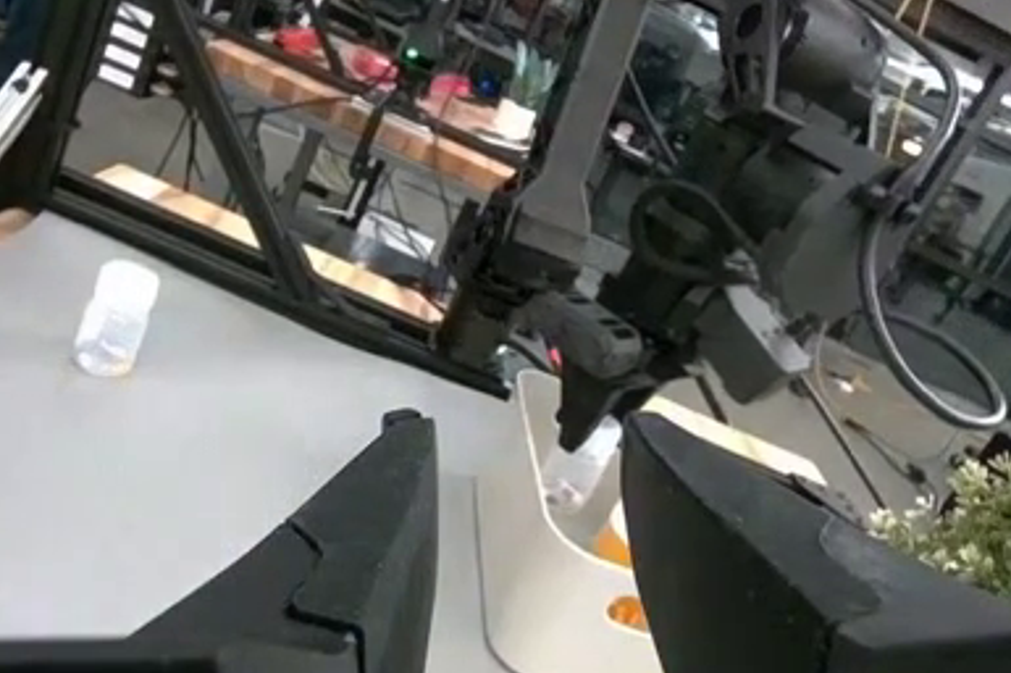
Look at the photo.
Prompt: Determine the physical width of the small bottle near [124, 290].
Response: ~0.035 m

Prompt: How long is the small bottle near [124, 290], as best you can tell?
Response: ~0.069 m

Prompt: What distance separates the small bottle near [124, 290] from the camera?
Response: ~0.477 m

